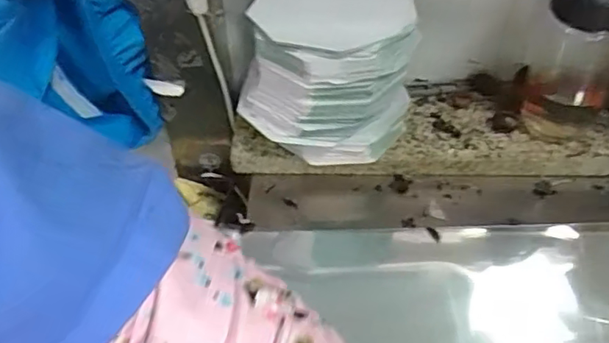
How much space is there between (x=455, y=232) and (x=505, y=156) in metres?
0.12

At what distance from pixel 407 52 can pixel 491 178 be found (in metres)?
0.18

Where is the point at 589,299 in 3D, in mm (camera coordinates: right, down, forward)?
(272, 121, 561)

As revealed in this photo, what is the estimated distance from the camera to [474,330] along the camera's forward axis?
56.7 centimetres

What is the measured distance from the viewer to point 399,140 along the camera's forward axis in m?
0.64

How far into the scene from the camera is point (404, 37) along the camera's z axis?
1.782ft

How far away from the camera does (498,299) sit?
567mm

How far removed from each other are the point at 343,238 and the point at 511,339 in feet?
0.60

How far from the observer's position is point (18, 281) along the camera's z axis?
18.2 cm

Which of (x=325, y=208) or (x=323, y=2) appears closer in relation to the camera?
(x=323, y=2)

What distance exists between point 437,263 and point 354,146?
0.14m

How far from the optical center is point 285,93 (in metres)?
0.57

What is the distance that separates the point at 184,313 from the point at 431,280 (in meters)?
0.40

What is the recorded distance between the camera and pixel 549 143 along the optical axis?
0.65 m

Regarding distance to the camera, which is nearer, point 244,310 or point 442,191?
point 244,310

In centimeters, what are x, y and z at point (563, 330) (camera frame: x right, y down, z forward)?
(24.5, 15.0, 55.9)

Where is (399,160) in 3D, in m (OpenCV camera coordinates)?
(0.103, -0.013, 0.630)

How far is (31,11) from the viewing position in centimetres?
63.2

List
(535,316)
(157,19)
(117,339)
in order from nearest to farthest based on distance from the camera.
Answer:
(117,339), (535,316), (157,19)

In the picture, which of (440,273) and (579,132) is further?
(579,132)

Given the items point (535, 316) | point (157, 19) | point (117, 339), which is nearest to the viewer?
point (117, 339)

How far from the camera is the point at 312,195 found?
0.65 meters

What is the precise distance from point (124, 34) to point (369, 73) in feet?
0.99
